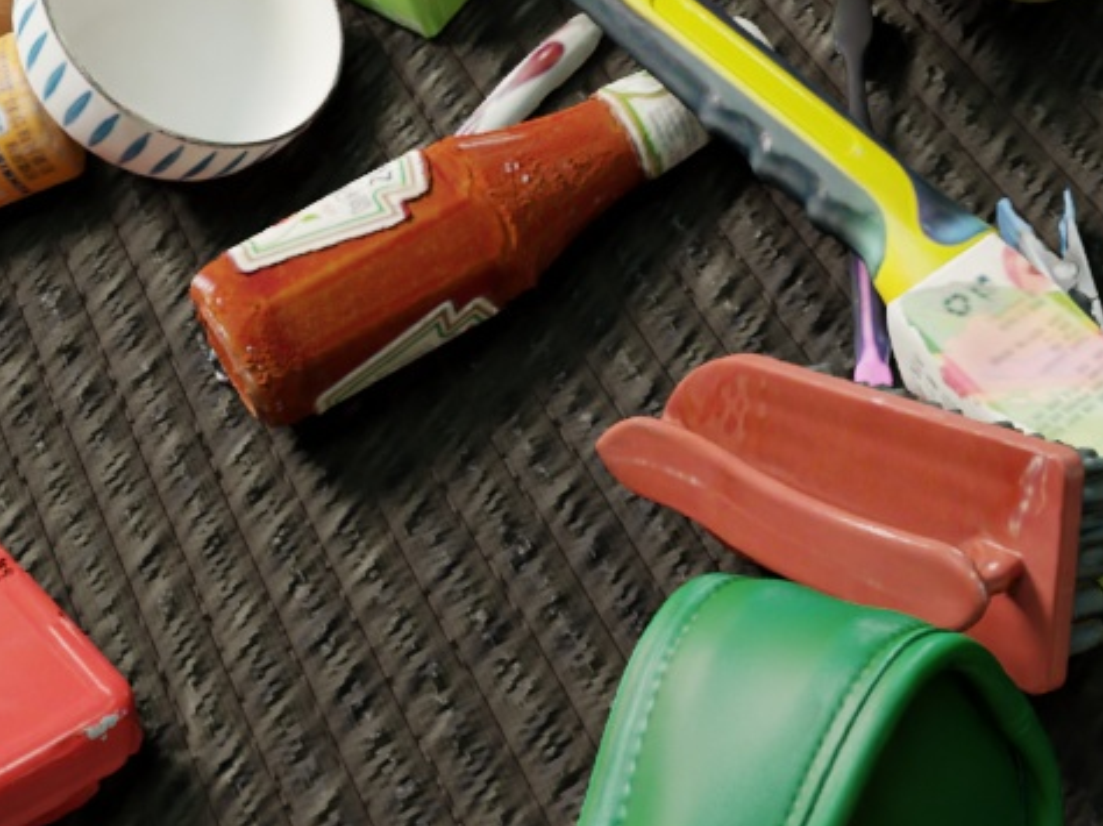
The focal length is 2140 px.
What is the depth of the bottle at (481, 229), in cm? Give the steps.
Edges: (217, 365), (683, 107)
Physical size parallel to the image plane: about 17.4 cm
Size in pixels = sqrt((683 - 217)^2 + (365 - 107)^2) = 533 px
Distance from the camera = focal length * physical size / size in pixels = 2140 * 17.4 / 533 = 69.9 cm
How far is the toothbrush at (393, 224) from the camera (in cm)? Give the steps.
Edges: (221, 373), (651, 85)
Physical size parallel to the image plane: about 17.9 cm
Size in pixels = sqrt((651 - 221)^2 + (373 - 85)^2) = 518 px
Distance from the camera = focal length * physical size / size in pixels = 2140 * 17.9 / 518 = 73.9 cm
